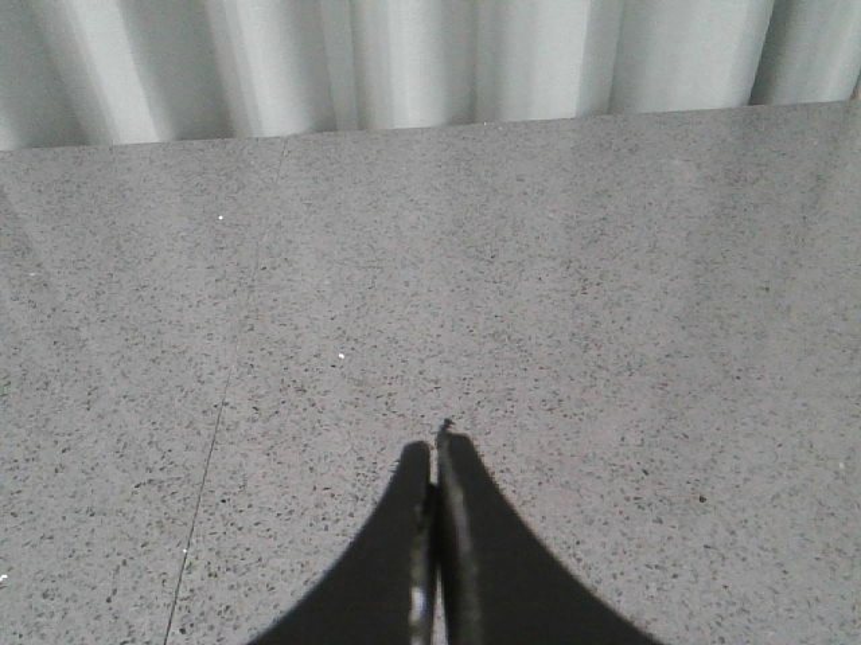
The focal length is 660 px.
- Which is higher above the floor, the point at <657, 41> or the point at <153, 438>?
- The point at <657, 41>
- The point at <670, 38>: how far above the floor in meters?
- 0.062 meters
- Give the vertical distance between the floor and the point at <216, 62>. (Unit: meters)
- 0.058 meters
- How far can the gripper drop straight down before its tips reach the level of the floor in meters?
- 0.174 meters
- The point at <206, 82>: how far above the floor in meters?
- 0.040 meters
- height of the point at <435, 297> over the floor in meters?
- 0.000 meters
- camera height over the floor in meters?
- 0.273 meters
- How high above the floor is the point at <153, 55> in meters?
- 0.076 meters
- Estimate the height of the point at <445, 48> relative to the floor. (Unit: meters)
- 0.067 meters
